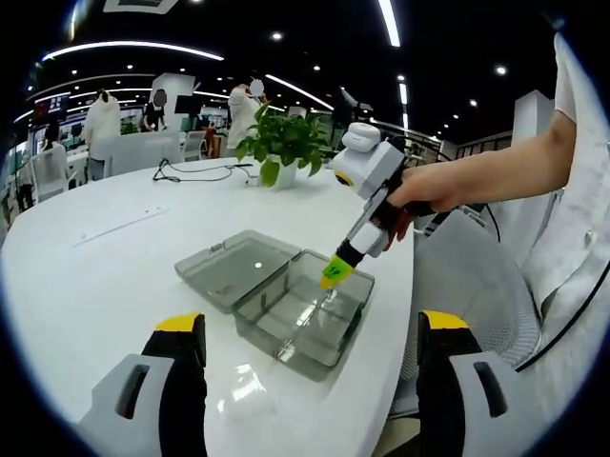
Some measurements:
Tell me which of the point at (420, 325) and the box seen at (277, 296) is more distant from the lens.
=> the box seen at (277, 296)
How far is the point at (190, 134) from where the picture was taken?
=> 217.6 cm
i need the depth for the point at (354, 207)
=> 71.0 cm
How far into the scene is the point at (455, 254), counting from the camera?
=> 31.0 cm
